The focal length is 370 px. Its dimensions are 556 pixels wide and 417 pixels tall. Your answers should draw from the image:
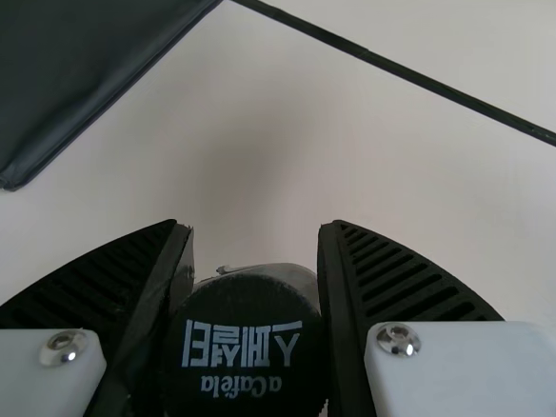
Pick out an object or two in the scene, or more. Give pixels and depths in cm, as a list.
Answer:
- black bottle cap [247, 365]: 8.3 cm

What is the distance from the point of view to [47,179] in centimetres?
28.2

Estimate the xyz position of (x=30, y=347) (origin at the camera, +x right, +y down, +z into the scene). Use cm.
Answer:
(-4.5, 2.5, 6.8)

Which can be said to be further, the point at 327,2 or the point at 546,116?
the point at 327,2

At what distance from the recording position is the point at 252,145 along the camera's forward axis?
311 mm

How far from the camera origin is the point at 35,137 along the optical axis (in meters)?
0.27

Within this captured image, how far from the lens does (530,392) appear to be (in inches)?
2.34

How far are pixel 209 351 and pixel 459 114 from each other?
0.34 metres

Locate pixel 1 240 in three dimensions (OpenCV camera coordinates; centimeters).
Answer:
(-19.4, 2.2, 26.0)

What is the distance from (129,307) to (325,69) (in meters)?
0.32

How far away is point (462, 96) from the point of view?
35.5cm

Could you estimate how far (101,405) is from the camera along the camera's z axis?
0.06 meters

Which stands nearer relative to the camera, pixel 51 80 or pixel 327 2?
pixel 51 80

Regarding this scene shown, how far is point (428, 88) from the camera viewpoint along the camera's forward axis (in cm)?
35.6

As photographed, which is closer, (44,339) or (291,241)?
(44,339)

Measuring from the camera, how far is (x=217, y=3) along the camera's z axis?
1.227 feet

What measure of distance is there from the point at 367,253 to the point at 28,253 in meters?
0.25

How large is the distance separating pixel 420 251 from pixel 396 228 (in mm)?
25
